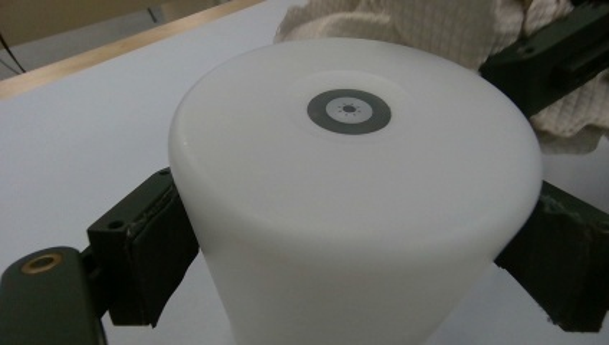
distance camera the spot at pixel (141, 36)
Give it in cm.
45.0

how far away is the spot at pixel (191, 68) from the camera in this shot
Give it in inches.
13.4

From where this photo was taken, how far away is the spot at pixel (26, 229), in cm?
19.3

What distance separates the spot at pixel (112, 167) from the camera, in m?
0.232

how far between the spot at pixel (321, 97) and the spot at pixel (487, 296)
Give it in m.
0.158

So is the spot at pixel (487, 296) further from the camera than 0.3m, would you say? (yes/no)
no

